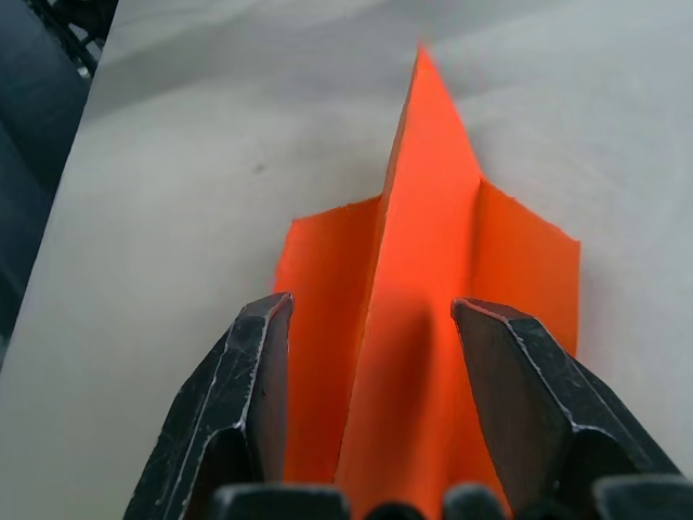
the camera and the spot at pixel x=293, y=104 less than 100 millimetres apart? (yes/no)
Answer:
no
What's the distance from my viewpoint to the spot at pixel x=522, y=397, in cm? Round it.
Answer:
about 7 centimetres
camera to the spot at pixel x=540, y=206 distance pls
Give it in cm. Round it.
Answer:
about 14 centimetres
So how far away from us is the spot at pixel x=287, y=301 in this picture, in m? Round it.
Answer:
about 0.09 metres
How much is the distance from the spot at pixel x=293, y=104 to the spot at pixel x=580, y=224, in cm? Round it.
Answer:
about 13 centimetres
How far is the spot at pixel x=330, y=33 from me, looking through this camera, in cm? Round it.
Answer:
about 21 centimetres
